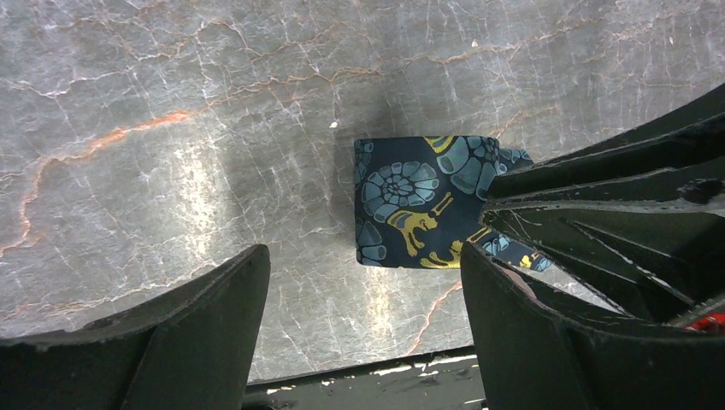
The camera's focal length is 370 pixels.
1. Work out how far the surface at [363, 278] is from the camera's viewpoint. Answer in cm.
24.2 centimetres.
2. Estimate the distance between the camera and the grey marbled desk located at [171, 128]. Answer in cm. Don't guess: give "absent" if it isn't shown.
19.9 centimetres.
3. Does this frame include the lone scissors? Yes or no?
No.
